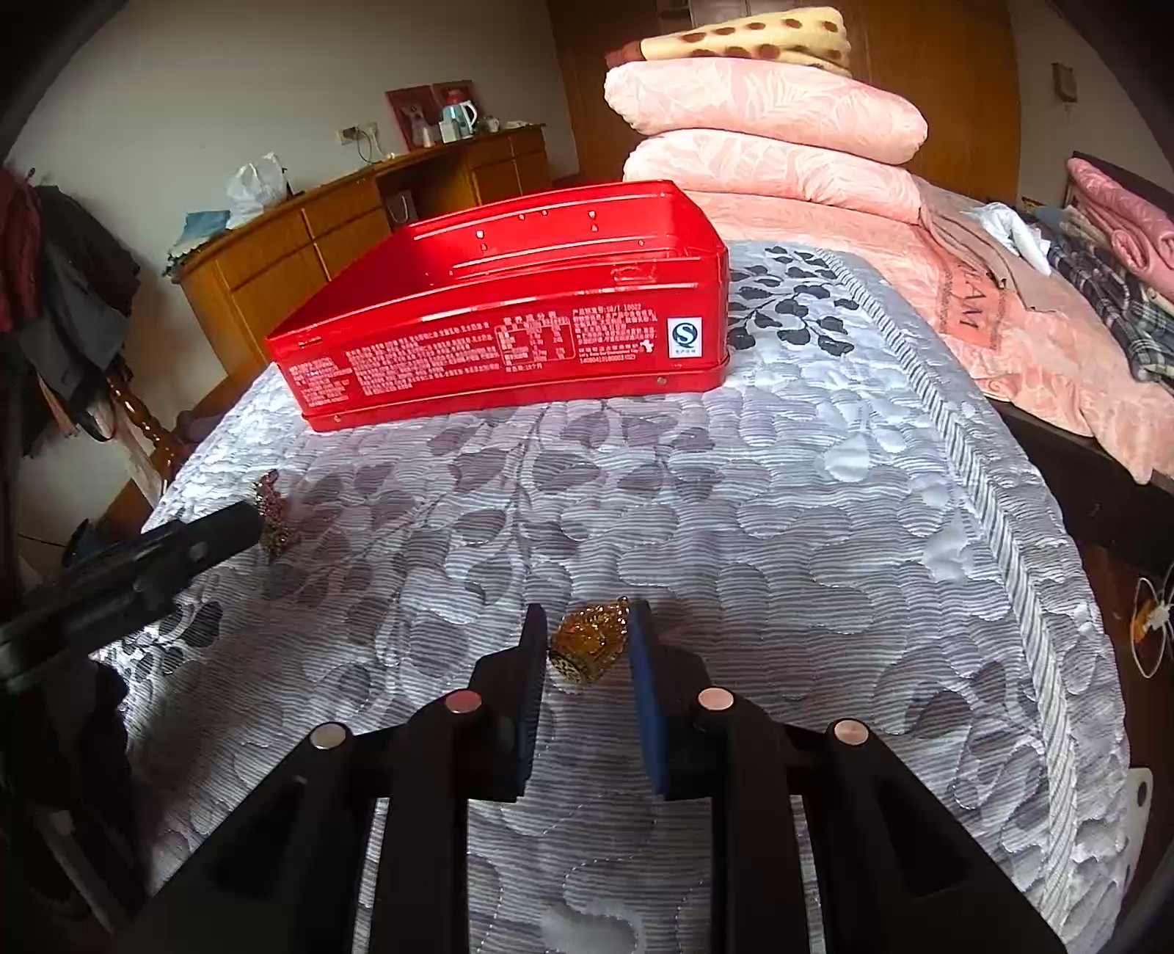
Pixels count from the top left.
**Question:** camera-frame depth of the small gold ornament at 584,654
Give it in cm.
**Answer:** 11.9 cm

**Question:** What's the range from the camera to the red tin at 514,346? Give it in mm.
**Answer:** 195 mm

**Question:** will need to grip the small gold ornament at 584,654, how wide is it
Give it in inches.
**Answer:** 0.7 in

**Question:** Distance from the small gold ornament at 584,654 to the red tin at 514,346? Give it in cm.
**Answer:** 13.9 cm

